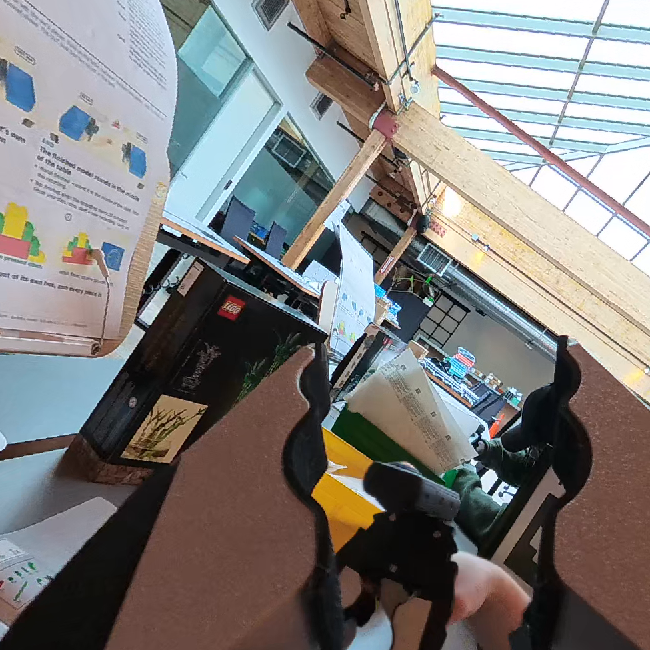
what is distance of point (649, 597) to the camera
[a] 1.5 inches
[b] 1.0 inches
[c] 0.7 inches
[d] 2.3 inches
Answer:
d
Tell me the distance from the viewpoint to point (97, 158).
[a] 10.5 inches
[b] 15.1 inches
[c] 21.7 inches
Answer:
c
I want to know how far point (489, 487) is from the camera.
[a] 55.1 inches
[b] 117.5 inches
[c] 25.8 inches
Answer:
a
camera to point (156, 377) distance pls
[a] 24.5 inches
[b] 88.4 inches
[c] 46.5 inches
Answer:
a
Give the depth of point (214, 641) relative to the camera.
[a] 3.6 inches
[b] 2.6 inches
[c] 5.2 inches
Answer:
b
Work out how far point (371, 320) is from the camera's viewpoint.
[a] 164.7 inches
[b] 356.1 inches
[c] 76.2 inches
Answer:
c
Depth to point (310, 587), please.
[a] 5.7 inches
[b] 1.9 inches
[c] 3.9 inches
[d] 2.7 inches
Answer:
d
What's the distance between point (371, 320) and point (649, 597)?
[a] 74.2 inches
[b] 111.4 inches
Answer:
a
